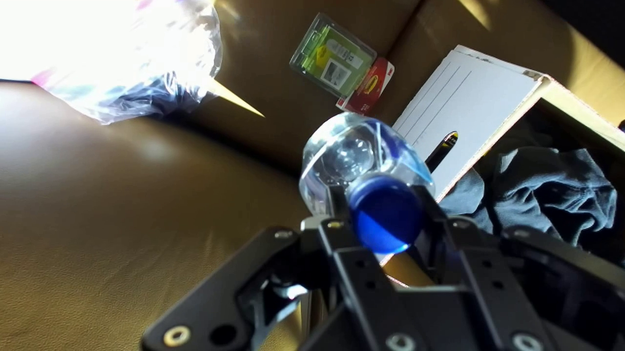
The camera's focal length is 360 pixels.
the blue cap at pixel [385, 204] distance from viewpoint - 15.1 cm
the green package at pixel [333, 59] depth from viewpoint - 60.5 cm
width (the green package at pixel [333, 59]) - 12.1 cm
